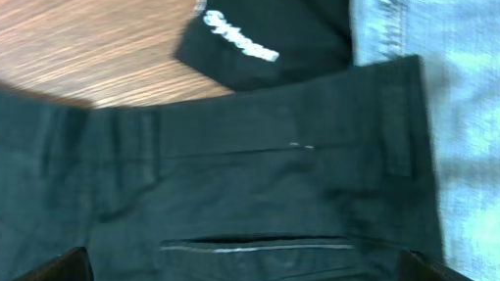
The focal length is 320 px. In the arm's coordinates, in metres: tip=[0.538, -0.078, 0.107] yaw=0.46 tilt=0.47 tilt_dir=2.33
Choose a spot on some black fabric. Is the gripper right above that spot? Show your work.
Black fabric: pixel (243, 202)
Where the gripper would land: (276, 206)
Gap right in the picture ≈ -0.021 m
Gap up in the picture ≈ 0.002 m
Picture right, in the arm's axes = (cos(yaw), sin(yaw)) = (cos(0.46), sin(0.46)) = (0.896, 0.444)
Picture up, in the arm's axes = (-sin(yaw), cos(yaw)) = (-0.444, 0.896)
Move = gap right × picture right + gap up × picture up = -0.021 × (0.896, 0.444) + 0.002 × (-0.444, 0.896) = (-0.020, -0.008) m
Target = tip + move = (0.538, -0.078) + (-0.020, -0.008) = (0.518, -0.086) m
Distance to move = √((-0.020)² + (-0.008)²) = 0.022 m
Lined up (within 0.02 m)? 0.022 ≥ 0.02, so no
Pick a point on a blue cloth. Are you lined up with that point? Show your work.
Blue cloth: pixel (480, 22)
Where the gripper would land: (276, 206)
Gap right in the picture ≈ 0.104 m
Gap up in the picture ≈ 0.099 m
Picture right, in the arm's axes = (cos(yaw), sin(yaw)) = (cos(0.46), sin(0.46)) = (0.896, 0.444)
Picture up, in the arm's axes = (-sin(yaw), cos(yaw)) = (-0.444, 0.896)
Move = gap right × picture right + gap up × picture up = 0.104 × (0.896, 0.444) + 0.099 × (-0.444, 0.896) = (0.049, 0.135) m
Target = tip + move = (0.538, -0.078) + (0.049, 0.135) = (0.587, 0.057) m
Distance to move = √(0.049² + 0.135²) = 0.144 m
Lined up (within 0.02 m)? 0.144 ≥ 0.02, so no
